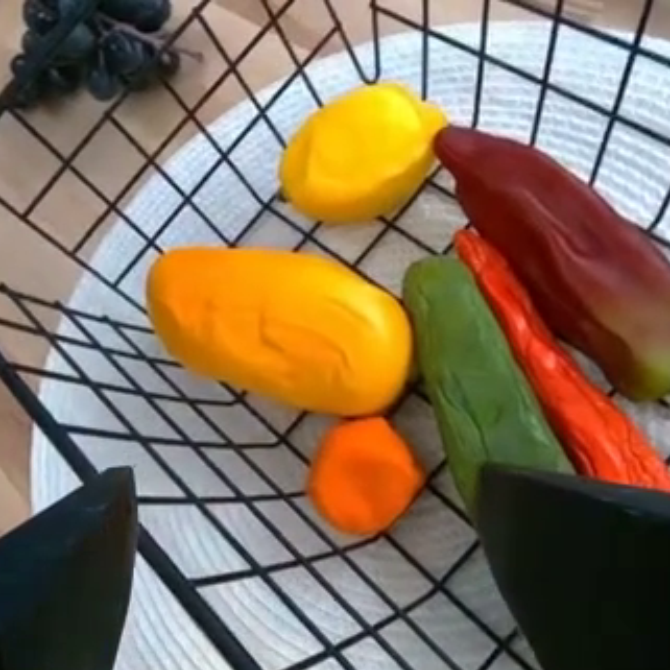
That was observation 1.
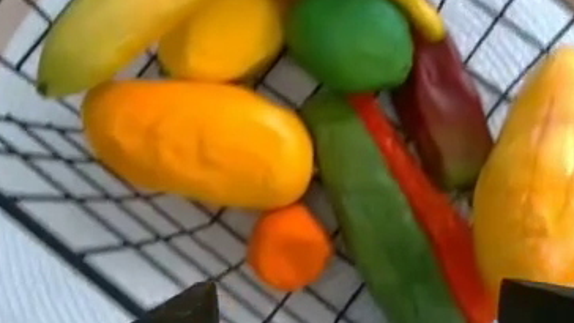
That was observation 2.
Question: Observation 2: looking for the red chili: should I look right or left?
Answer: right

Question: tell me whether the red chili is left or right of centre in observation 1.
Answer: right

